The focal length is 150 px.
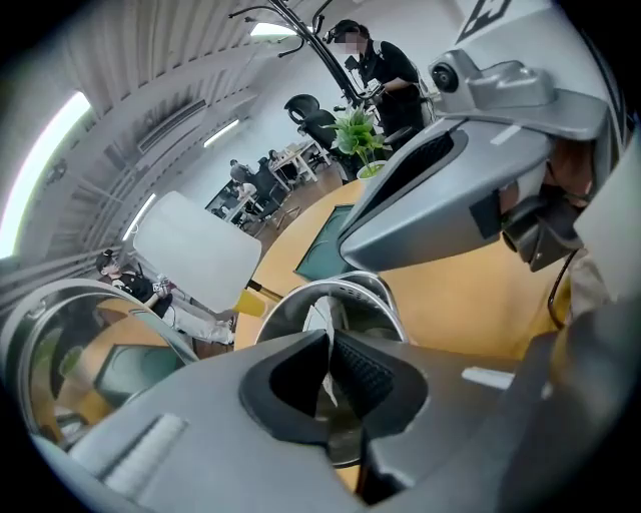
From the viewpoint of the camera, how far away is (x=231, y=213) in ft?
9.668

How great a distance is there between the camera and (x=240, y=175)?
303.6 centimetres

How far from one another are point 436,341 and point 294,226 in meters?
0.681

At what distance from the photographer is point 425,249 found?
0.181 ft

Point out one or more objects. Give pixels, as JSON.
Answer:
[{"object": "mirror-bright lid", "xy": [59, 351]}]

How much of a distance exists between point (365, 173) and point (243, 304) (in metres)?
0.566

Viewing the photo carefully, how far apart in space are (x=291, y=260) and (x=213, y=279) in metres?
0.397

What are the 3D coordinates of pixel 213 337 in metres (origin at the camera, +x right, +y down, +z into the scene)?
(-1.211, 0.899, 1.336)

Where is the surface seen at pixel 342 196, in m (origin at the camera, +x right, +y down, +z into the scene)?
(0.081, -0.262, 0.648)

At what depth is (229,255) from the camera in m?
0.197

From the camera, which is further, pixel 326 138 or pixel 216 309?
pixel 326 138

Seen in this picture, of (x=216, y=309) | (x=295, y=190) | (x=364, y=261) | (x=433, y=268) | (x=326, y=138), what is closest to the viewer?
(x=364, y=261)

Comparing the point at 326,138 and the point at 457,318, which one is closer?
the point at 457,318

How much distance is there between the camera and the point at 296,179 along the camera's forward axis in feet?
13.144

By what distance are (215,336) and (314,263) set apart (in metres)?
1.759

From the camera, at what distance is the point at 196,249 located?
167 mm

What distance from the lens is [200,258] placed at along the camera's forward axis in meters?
0.170

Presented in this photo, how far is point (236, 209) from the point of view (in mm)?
2924
